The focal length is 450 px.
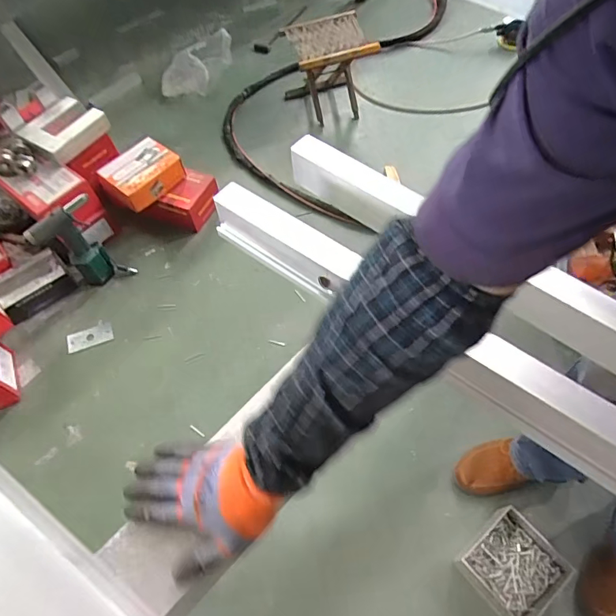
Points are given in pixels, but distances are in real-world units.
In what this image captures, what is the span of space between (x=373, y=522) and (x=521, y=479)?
326 mm

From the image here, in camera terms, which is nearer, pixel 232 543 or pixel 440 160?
pixel 232 543

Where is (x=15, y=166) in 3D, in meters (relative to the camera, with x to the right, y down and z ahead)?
(-0.809, -0.392, 1.249)

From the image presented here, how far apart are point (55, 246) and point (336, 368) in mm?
1197

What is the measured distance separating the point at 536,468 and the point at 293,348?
60.4 cm

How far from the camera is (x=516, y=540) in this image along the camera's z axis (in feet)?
2.945

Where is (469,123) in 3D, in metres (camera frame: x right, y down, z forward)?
(0.558, -0.638, 1.562)

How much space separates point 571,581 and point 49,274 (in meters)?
1.426

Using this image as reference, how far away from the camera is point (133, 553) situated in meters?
0.477

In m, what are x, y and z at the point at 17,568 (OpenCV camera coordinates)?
(-0.190, 0.170, 0.295)

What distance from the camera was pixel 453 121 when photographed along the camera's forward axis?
1.552 meters

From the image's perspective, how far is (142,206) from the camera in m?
1.298

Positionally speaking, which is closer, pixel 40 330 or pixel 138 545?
pixel 138 545

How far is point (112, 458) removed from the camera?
3.406ft

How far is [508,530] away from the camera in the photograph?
2.975 feet

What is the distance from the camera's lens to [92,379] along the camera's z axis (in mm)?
1171

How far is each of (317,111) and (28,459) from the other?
4.533ft

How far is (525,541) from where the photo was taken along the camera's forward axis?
0.895 m

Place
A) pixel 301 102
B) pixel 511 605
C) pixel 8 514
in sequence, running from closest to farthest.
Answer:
pixel 8 514, pixel 511 605, pixel 301 102

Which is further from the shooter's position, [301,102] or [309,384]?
[301,102]

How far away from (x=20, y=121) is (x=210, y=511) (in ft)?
4.323

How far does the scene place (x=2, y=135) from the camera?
5.324 feet

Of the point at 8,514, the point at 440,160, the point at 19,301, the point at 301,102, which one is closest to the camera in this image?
the point at 8,514
